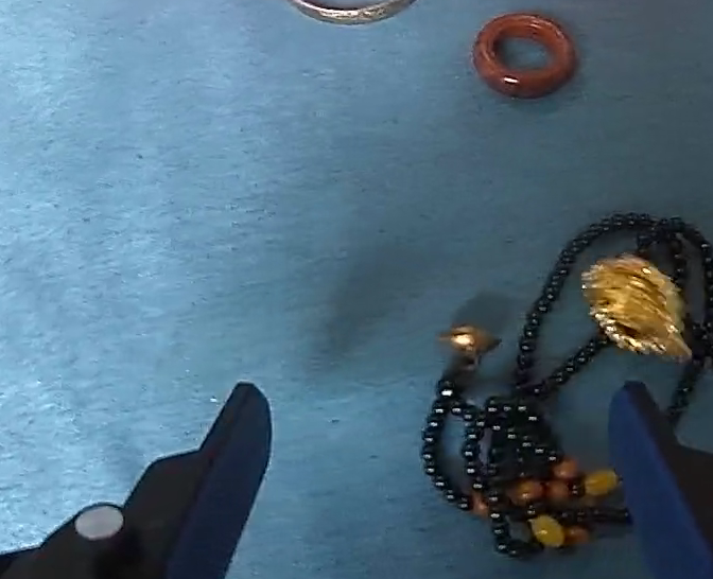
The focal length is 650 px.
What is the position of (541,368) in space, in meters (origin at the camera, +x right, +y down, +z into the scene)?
(0.043, 0.019, 0.147)

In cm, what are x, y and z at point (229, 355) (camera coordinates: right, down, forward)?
(-3.0, 1.6, 15.1)

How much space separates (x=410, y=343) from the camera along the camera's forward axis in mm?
151

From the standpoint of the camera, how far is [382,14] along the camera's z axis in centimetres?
18.5

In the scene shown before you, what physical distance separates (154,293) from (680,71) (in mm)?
165

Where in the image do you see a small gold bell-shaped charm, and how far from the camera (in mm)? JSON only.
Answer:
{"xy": [470, 343], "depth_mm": 146}

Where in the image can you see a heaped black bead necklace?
[534,380]

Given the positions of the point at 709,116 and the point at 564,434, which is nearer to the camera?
the point at 564,434

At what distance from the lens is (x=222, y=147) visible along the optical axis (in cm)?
17.2

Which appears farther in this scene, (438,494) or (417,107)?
(417,107)

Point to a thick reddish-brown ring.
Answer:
(525, 56)

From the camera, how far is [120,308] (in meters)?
0.157

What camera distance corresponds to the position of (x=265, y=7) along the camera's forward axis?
0.625 ft

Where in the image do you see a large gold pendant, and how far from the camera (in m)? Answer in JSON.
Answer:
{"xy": [635, 308], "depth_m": 0.142}

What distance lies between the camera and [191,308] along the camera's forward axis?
6.14 inches

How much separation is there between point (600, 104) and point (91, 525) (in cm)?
16.3

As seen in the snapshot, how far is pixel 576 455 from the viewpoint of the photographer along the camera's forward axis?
13.9 centimetres

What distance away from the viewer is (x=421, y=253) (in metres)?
0.158

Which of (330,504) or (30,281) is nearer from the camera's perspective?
(330,504)

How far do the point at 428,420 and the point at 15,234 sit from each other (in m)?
0.122

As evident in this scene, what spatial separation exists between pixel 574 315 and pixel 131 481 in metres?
0.112
